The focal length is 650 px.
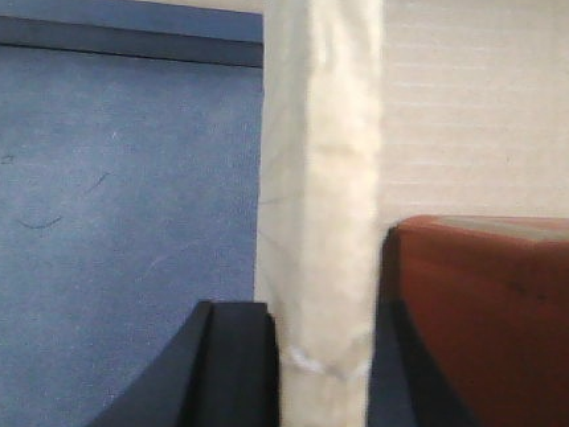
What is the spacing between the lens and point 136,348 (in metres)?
0.551

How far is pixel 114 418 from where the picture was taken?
0.080 meters

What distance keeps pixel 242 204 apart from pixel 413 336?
0.577 m

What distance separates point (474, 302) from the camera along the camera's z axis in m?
0.182

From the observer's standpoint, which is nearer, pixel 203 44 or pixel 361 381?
pixel 361 381

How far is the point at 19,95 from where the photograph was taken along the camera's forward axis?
0.751m

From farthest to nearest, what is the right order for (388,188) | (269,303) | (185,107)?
1. (185,107)
2. (388,188)
3. (269,303)

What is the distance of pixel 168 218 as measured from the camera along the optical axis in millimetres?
649

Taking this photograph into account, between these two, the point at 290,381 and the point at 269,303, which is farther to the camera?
the point at 269,303

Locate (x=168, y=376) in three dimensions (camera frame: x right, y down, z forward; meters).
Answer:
(-0.015, 0.021, 0.090)

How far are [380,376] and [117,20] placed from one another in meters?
0.749

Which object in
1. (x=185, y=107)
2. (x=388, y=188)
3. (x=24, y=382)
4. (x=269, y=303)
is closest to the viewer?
(x=269, y=303)

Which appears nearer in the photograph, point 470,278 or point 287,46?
point 287,46

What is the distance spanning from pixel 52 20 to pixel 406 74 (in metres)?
0.621

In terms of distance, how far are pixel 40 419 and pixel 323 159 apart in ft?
1.611

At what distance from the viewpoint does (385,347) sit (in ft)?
0.314

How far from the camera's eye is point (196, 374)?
0.091 metres

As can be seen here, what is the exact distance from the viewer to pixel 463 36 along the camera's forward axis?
0.271 metres

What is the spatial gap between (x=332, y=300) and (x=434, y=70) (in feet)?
0.683

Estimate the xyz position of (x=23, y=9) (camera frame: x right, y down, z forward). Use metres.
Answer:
(-0.304, -0.237, 0.756)

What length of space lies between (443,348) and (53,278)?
0.464m

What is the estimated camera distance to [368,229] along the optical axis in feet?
0.274

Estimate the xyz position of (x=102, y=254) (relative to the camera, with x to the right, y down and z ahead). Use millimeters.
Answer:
(-167, 37, 613)
